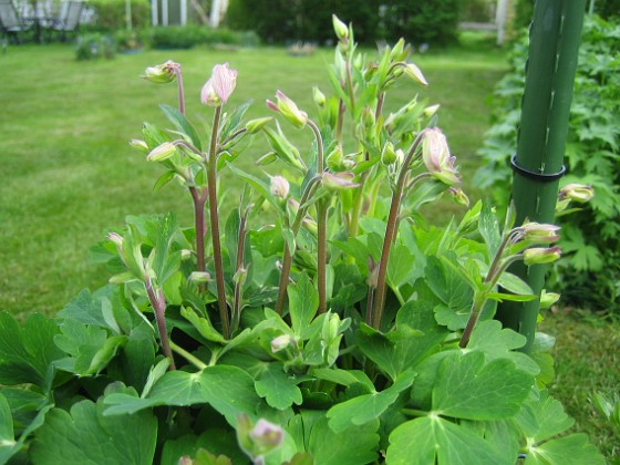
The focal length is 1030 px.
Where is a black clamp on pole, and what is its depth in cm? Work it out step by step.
Location: (536, 174)
Opposite edges: (510, 166), (561, 176)
Size in the image = √((561 - 510)² + (176 - 166)²) = 52 px
Real size ≈ 3.3 cm
Distance from the camera = focal length × real size / size in the image = 1030 × 3.3 / 52 = 65.4 cm
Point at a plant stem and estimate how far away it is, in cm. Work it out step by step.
Location: (216, 224)
Opposite edges: (216, 109), (227, 337)
Size in the image = √((227 - 216)² + (337 - 109)²) = 228 px
Real size ≈ 13.2 cm
Distance from the camera = focal length × real size / size in the image = 1030 × 13.2 / 228 = 59.6 cm
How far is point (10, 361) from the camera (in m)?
0.597
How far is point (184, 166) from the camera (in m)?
0.620
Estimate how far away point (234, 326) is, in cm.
62.9
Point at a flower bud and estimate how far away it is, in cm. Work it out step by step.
Location: (438, 157)
Opposite edges: (426, 130), (451, 185)
Size in the image = √((451 - 426)² + (185 - 130)²) = 60 px
Real size ≈ 3.2 cm
Distance from the camera = focal length × real size / size in the image = 1030 × 3.2 / 60 = 54.9 cm
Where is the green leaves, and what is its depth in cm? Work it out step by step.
Location: (479, 388)
Opposite edges: (435, 386), (529, 389)
Size in the image = √((529 - 435)² + (389 - 386)²) = 94 px
Real size ≈ 5.2 cm
Distance from the camera = focal length × real size / size in the image = 1030 × 5.2 / 94 = 57.0 cm
